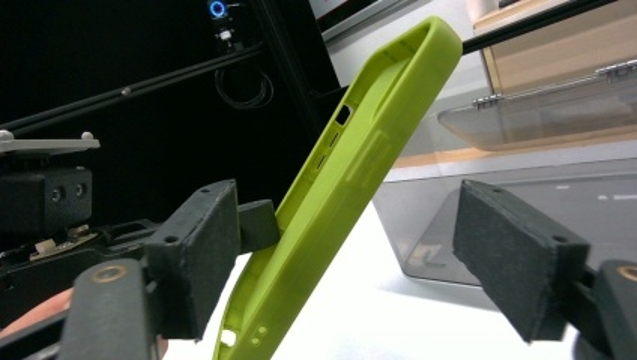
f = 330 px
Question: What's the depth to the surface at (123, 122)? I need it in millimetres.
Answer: Approximately 1158 mm.

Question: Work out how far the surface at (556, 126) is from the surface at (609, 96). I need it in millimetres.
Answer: Approximately 44 mm.

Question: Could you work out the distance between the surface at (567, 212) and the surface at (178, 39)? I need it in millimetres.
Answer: Approximately 1413 mm.

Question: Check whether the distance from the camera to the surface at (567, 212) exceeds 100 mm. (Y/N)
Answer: Y.

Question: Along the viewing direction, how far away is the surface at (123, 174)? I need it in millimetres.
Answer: Approximately 1158 mm.

